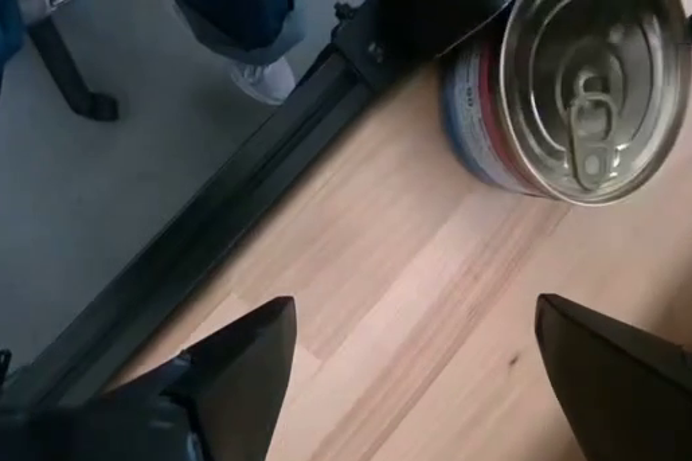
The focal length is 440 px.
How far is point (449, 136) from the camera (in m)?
0.178
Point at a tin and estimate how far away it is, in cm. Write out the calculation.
Pixel: (566, 85)
Endpoints: (442, 102), (687, 102)
Size in the image = 687 - 442 = 245 px
Actual size ≈ 8.9 cm
Distance from the camera = focal length * actual size / size in the image = 440 * 8.9 / 245 = 16.0 cm
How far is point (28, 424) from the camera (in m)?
0.036
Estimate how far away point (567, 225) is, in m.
0.208
